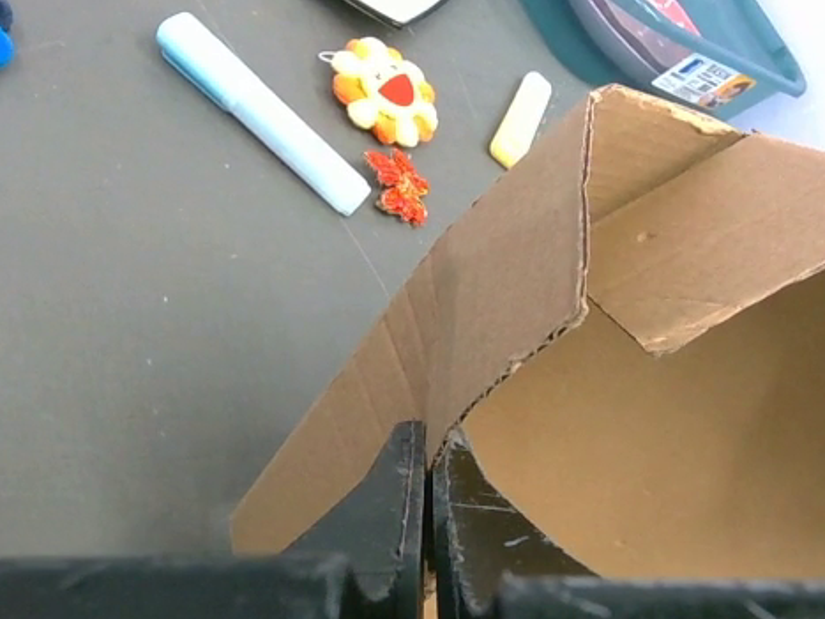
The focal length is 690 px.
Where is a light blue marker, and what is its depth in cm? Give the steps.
Pixel: (195, 50)
Opposite edges: (163, 21), (358, 206)
Span in pixels = sqrt((358 - 163)**2 + (206 - 21)**2) = 269 px
Physical span ~ 11.8 cm
Depth = focal length * physical span / span in pixels = 690 * 11.8 / 269 = 30.3 cm
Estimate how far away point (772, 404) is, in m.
0.210
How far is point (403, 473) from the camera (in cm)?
11.2
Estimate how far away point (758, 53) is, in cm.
74.3
